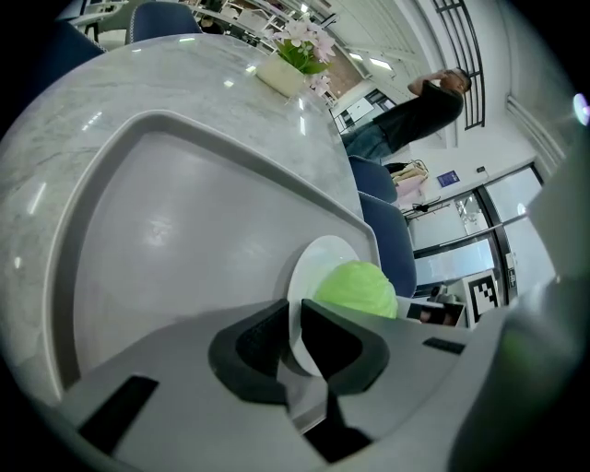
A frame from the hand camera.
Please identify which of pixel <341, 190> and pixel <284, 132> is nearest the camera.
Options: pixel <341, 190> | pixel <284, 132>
pixel <284, 132>
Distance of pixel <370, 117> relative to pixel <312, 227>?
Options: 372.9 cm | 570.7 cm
570.7 cm
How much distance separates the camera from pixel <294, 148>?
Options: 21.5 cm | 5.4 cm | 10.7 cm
21.5 cm
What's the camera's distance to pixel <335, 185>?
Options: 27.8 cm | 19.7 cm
27.8 cm
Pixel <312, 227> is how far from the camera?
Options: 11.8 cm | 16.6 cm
16.6 cm
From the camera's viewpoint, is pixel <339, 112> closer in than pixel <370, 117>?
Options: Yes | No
No
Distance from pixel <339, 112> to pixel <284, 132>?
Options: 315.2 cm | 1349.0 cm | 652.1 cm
652.1 cm
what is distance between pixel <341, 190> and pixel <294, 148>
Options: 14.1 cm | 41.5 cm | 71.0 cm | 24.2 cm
14.1 cm
